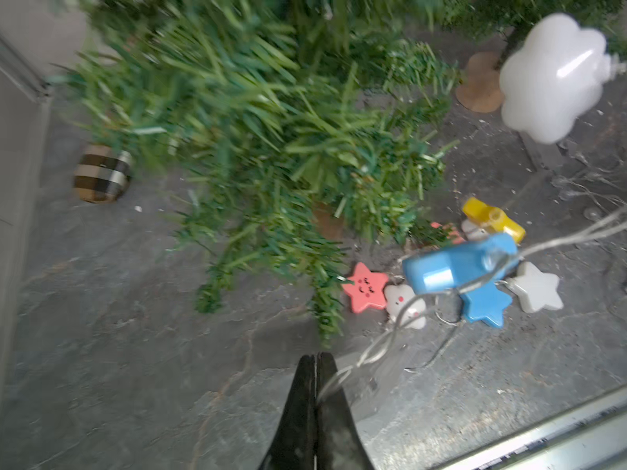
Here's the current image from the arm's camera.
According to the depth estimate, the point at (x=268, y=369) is 306 mm from the camera.
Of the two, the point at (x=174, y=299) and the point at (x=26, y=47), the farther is the point at (x=26, y=47).
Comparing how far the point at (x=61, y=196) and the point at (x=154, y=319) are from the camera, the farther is the point at (x=61, y=196).
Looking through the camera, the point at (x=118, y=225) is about 378 mm away.
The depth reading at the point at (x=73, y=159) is 423 mm.
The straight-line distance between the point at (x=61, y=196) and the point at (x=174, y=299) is 249 mm.
